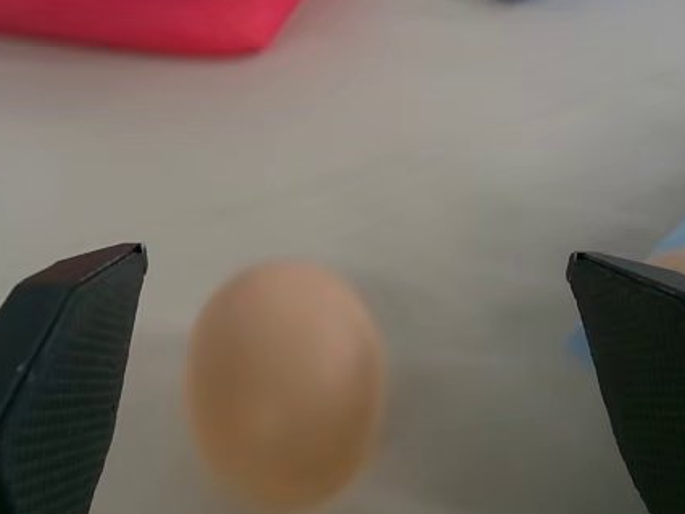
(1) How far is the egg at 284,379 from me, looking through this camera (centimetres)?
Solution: 11 centimetres.
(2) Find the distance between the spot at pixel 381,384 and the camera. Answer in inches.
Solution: 6 inches.
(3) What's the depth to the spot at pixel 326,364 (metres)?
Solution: 0.12 metres.
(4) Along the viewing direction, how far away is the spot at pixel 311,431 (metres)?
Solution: 0.11 metres.
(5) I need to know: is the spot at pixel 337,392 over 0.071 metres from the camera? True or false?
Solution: True.
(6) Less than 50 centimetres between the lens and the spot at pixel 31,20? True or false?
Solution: True.
